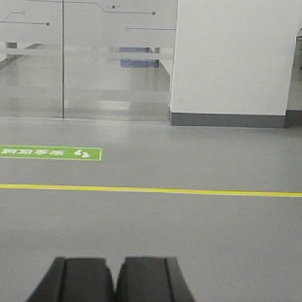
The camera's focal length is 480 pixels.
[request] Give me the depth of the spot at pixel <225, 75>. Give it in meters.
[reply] About 3.91m
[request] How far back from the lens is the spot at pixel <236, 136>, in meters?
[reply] About 3.74m
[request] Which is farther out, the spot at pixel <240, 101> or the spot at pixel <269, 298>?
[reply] The spot at pixel <240, 101>
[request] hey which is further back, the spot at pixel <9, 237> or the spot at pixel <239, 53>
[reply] The spot at pixel <239, 53>
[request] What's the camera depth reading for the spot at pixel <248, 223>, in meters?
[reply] About 2.28m
